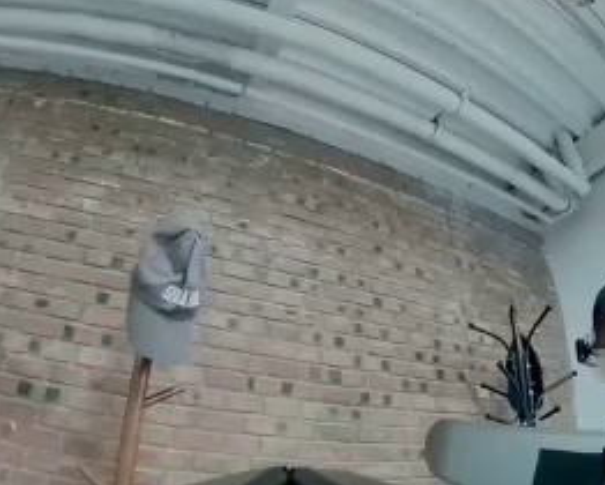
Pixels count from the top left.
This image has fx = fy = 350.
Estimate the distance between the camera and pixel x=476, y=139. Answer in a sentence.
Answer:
The image puts pixel x=476, y=139 at a depth of 1.7 m.
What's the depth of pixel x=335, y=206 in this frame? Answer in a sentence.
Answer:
Pixel x=335, y=206 has a depth from the camera of 1.5 m.
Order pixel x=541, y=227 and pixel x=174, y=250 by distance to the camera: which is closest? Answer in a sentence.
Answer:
Out of pixel x=541, y=227 and pixel x=174, y=250, closest to the camera is pixel x=174, y=250.
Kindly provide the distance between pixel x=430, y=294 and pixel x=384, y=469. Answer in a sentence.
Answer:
The actual distance between pixel x=430, y=294 and pixel x=384, y=469 is close to 0.8 m.
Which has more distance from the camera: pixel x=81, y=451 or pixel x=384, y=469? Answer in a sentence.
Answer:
For pixel x=384, y=469 versus pixel x=81, y=451, the deeper object is pixel x=384, y=469.
